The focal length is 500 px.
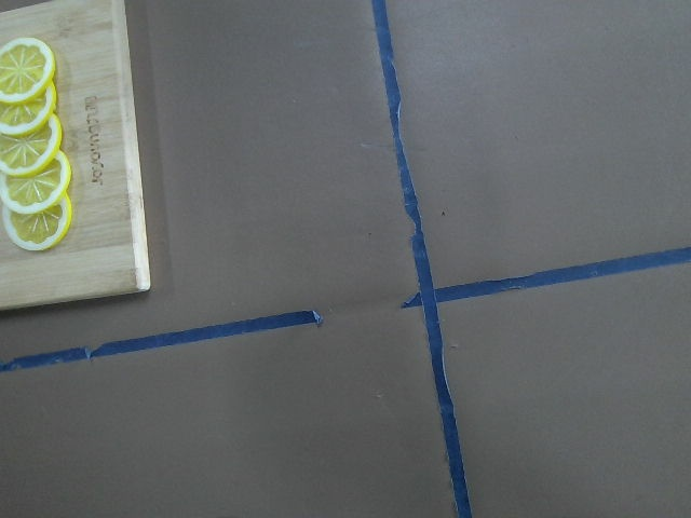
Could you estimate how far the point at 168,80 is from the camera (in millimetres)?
399

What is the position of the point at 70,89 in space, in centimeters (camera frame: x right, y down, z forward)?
(-21.8, -13.3, 39.4)

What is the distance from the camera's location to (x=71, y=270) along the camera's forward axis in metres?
0.385

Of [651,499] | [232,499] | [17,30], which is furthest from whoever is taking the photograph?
[17,30]

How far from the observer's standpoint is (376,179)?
0.371 m

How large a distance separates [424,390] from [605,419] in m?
0.122

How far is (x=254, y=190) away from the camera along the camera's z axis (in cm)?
38.4

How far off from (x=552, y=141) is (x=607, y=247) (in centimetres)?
8.3

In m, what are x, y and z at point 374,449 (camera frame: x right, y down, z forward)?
(0.020, 0.139, 0.361)

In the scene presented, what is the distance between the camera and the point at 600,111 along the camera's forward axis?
1.148 ft

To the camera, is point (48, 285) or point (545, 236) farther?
point (48, 285)

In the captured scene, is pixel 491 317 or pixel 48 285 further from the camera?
pixel 48 285

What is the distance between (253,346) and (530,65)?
0.951 feet

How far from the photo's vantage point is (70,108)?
393 mm

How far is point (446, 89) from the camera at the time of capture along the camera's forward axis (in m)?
0.366

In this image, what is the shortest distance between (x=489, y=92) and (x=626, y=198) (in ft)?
0.396

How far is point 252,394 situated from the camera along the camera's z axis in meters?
0.377

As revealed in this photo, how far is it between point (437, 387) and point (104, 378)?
26.0 cm

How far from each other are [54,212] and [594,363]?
41.2 cm

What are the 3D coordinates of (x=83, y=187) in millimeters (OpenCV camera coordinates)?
(-204, -55, 387)

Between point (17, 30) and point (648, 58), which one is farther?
point (17, 30)

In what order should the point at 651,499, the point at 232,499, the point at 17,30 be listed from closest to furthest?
the point at 651,499, the point at 232,499, the point at 17,30

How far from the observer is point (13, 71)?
39.3 centimetres
